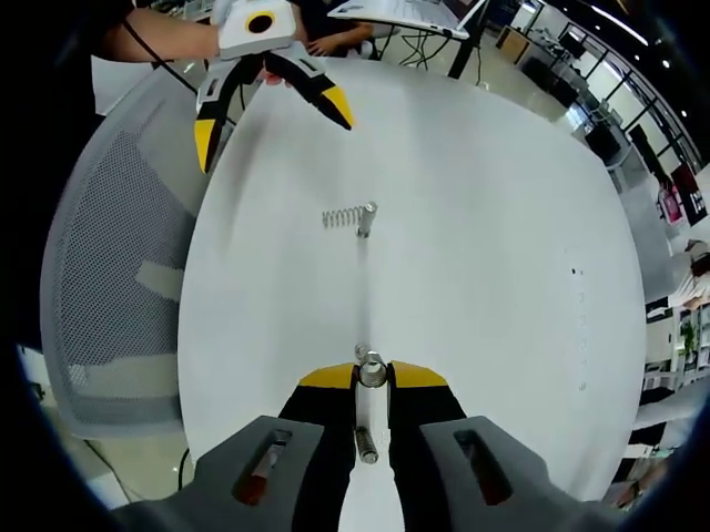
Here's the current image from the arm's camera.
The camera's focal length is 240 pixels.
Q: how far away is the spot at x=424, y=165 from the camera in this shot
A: 30.3 cm.
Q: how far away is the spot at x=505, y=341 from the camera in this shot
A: 24.2 cm.
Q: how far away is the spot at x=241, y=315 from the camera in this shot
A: 21.2 cm.
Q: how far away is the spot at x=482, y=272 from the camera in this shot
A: 26.5 cm.
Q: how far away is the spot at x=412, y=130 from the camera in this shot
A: 32.6 cm.
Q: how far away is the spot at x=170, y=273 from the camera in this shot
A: 21.6 cm.
